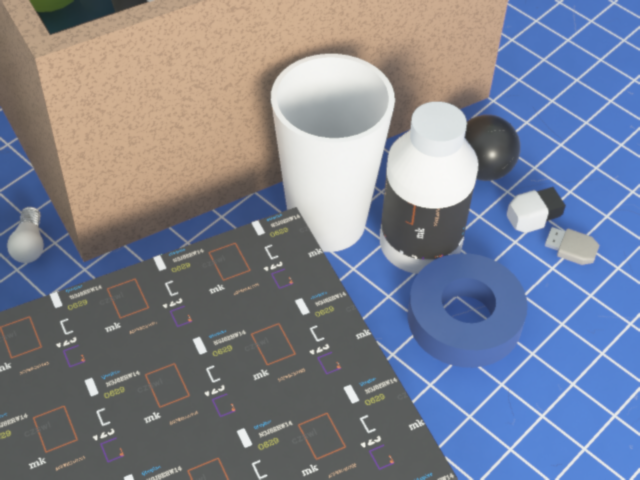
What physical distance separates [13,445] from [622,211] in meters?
0.40

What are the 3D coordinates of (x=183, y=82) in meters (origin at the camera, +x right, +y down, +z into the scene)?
(-0.075, -0.087, 0.629)

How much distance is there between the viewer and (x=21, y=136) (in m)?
0.74

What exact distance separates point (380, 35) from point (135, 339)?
235 mm

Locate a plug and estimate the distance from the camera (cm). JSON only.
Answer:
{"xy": [573, 245], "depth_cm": 70.7}

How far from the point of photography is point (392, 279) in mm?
697

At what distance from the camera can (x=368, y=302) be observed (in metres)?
0.69

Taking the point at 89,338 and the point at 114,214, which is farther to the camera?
the point at 114,214

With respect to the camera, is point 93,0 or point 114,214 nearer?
point 114,214

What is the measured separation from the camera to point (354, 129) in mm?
687

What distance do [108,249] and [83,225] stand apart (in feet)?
0.11

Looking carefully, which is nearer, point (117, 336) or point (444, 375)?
point (117, 336)

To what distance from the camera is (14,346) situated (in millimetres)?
599

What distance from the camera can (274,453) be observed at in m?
0.56

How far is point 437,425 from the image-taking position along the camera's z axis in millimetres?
636

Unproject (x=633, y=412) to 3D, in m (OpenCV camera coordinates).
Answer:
(0.177, 0.097, 0.644)

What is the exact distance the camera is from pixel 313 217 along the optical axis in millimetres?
679

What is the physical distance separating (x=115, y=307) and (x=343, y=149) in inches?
5.90
